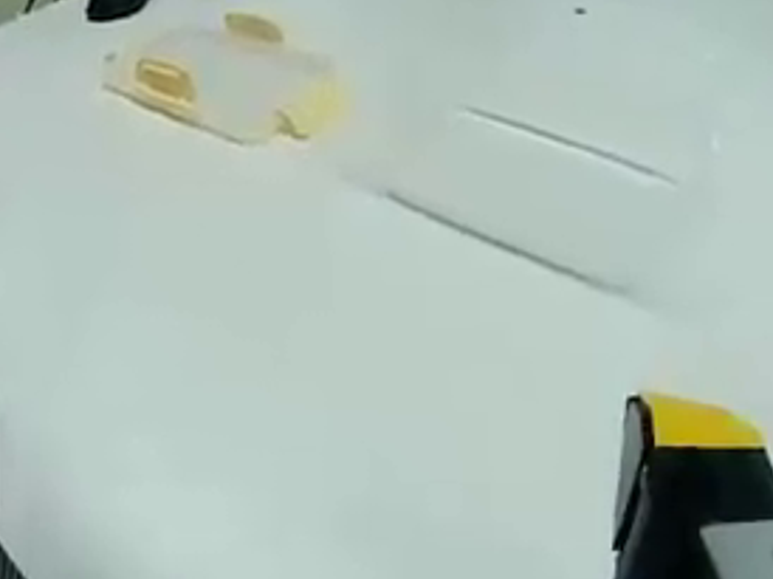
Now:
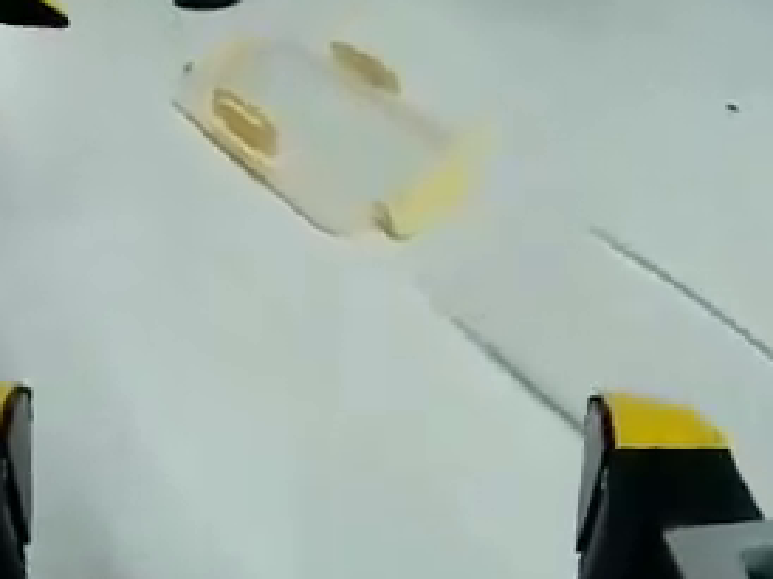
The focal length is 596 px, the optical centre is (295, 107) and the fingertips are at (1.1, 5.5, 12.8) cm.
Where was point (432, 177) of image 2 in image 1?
[320, 93]
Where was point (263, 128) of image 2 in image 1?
[180, 78]
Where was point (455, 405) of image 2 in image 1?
[372, 237]
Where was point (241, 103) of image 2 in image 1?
[160, 64]
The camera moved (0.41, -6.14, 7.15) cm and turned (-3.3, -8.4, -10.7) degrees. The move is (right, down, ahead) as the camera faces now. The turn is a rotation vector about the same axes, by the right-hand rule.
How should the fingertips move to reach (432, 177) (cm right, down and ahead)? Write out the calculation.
In image 1: (320, 93)
Lens distortion: small
Without the rotation = (320, 93) rotated by (3.3, 8.4, 10.7) degrees = (414, 71)
Shift in y = 71 - 177 = -106 px
Pixels from centre = 71 - 107 = -36 px
Depth = (focal length · move down - pixels from centre · move ahead) / shift = (596 · (-6.14) - (-36) · 7.15) / (-106) = (-3659.44 - (-257.4)) / (-106) = -3402.04 / (-106) = 32.1 cm
Right of the camera = (x - centre x) · depth / focal length = (432 - 295) · 32.1 / 596 = 7.4 cm
Down from the camera = (y - centre y) · depth / focal length = (177 - 107) · 32.1 / 596 = 3.8 cm
Offset = (right, down, depth) - fingertips = (7.4, 3.8, 32.1) - (1.1, 5.5, 12.8) = (6.3, -1.7, 19.3) cm
Would the fingertips close on that exact spot? no
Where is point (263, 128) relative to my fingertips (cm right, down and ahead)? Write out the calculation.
In image 1: (180, 78)
Lens distortion: small
Without the rotation = (180, 78) rotated by (3.3, 8.4, 10.7) degrees = (278, 32)
Shift in y = 32 - 128 = -96 px
Pixels from centre = 32 - 107 = -75 px
Depth = (focal length · move down - pixels from centre · move ahead) / shift = (596 · (-6.14) - (-75) · 7.15) / (-96) = (-3659.44 - (-536.25)) / (-96) = -3123.19 / (-96) = 32.5 cm
Right of the camera = (x - centre x) · depth / focal length = (263 - 295) · 32.5 / 596 = -1.7 cm
Down from the camera = (y - centre y) · depth / focal length = (128 - 107) · 32.5 / 596 = 1.1 cm
Offset = (right, down, depth) - fingertips = (-1.7, 1.1, 32.5) - (1.1, 5.5, 12.8) = (-2.8, -4.4, 19.7) cm
Would the fingertips close on that exact spot? no
